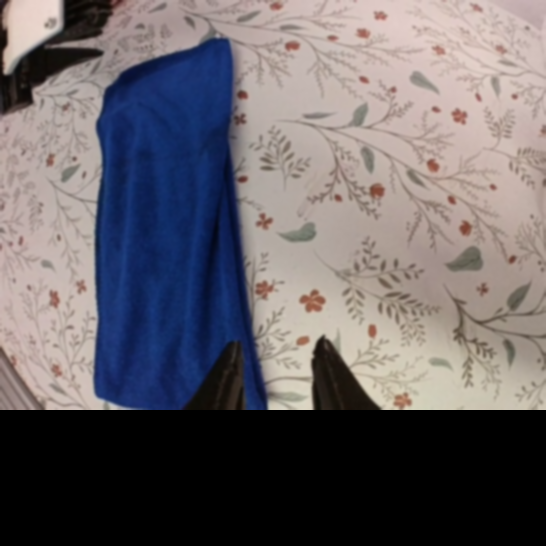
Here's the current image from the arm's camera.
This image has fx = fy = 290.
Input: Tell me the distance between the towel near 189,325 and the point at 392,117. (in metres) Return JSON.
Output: {"value_m": 0.228}
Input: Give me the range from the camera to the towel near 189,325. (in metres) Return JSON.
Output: {"value_m": 0.192}
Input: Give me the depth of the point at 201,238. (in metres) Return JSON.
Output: {"value_m": 0.206}
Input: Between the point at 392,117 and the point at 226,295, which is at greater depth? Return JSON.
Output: {"value": "point at 392,117"}
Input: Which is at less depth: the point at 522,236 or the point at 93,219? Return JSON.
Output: {"value": "point at 522,236"}
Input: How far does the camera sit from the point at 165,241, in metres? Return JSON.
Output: {"value_m": 0.210}
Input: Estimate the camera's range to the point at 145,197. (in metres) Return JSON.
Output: {"value_m": 0.223}
